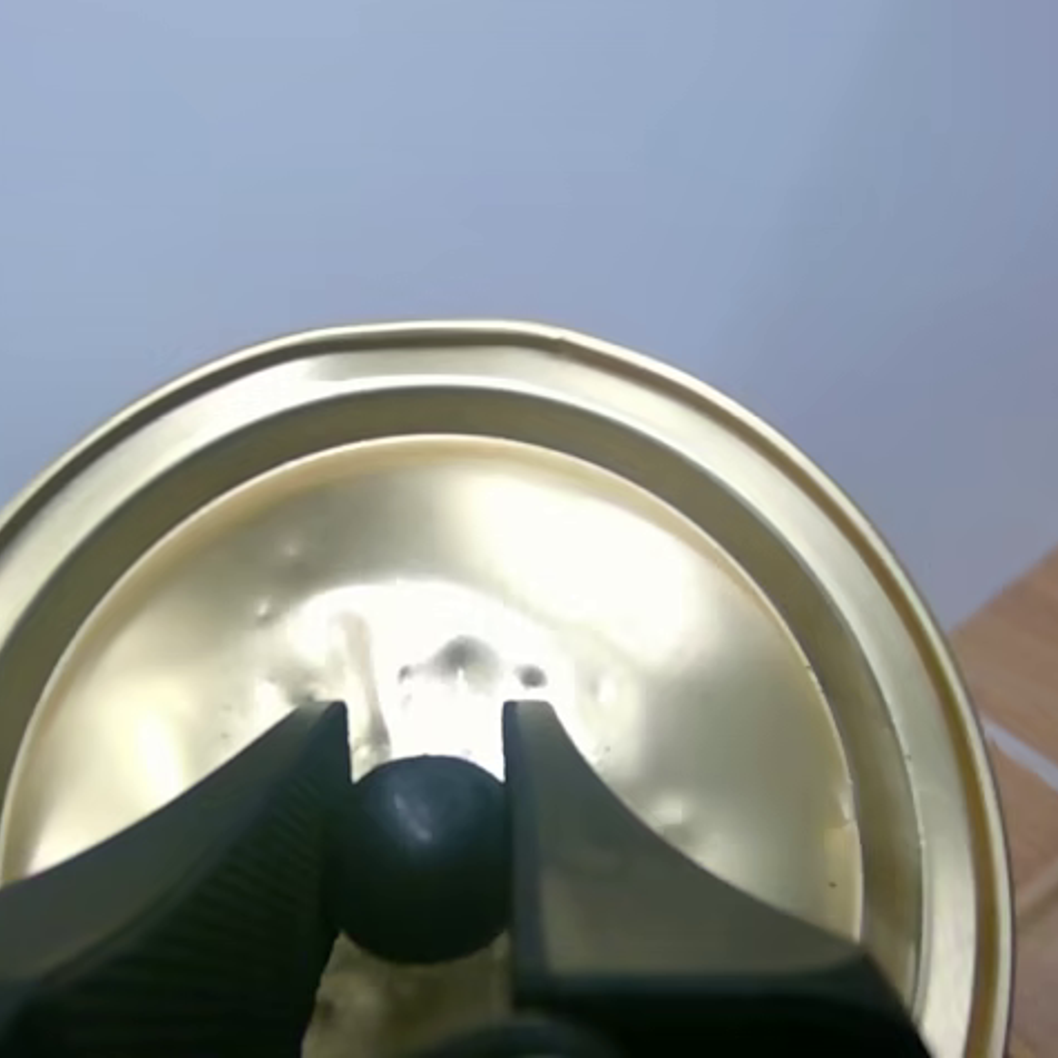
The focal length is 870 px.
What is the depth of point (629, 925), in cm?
6.1
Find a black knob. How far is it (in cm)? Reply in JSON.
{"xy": [422, 825], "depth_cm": 11.4}
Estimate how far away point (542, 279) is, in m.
0.33
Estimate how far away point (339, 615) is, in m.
0.15
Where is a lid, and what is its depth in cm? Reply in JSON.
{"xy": [426, 524], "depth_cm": 15.5}
